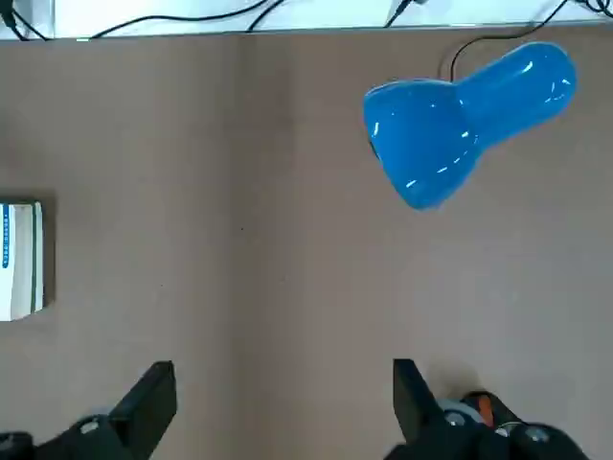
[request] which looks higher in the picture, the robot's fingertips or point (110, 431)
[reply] the robot's fingertips
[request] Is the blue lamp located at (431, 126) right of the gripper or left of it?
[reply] right
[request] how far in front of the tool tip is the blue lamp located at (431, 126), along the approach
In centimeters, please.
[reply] 11.6 centimeters
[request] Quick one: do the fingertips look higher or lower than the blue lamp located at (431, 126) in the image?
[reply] lower
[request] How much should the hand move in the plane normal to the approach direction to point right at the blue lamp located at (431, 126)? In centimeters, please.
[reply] right 9.4 centimeters and up 11.5 centimeters
